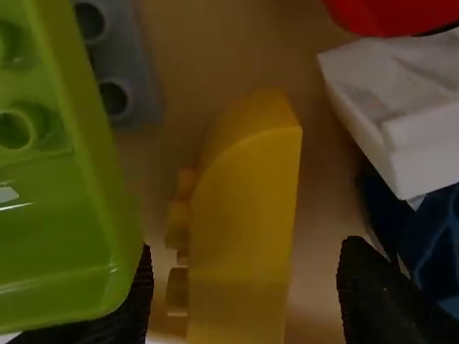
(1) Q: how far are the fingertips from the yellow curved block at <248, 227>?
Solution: 2.1 centimeters
